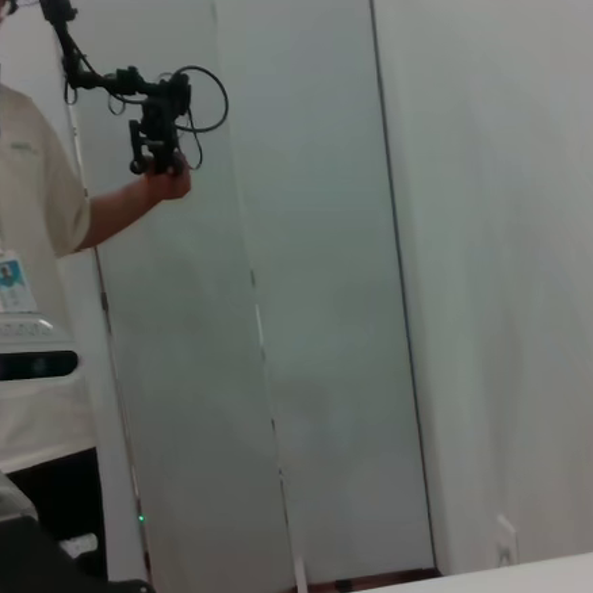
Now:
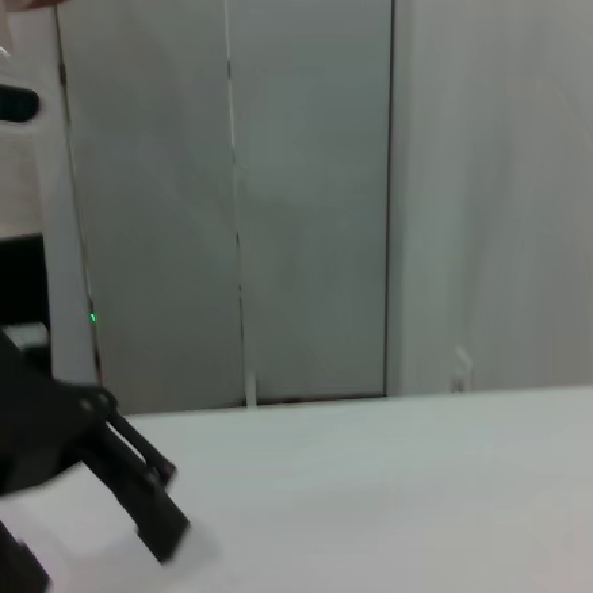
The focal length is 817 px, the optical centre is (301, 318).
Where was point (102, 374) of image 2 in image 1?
[152, 573]
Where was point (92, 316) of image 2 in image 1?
[141, 518]
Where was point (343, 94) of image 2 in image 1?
[358, 284]
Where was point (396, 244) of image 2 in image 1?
[425, 417]
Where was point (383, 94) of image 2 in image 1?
[395, 280]
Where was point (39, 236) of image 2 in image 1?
[93, 450]
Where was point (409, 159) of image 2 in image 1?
[426, 337]
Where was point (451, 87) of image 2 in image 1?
[453, 272]
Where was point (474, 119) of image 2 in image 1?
[478, 299]
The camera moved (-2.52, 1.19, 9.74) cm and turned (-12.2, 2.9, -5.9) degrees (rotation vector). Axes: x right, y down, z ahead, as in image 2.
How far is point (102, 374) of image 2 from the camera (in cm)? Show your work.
Match in image 1: (152, 573)
Lens distortion: small
With the camera's turn undone = (152, 573) rotated by (12.2, -2.9, 5.9) degrees = (100, 375)
Disparity in x = 100 - 102 = -2 px, too small to triangulate
Estimated depth ≈ 218.6 cm
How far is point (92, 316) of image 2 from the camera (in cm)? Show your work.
Match in image 1: (141, 518)
Lens distortion: small
With the camera's turn undone = (141, 518) rotated by (12.2, -2.9, 5.9) degrees = (92, 323)
Disparity in y = 323 - 316 = 7 px, too small to triangulate
Estimated depth ≈ 212.6 cm
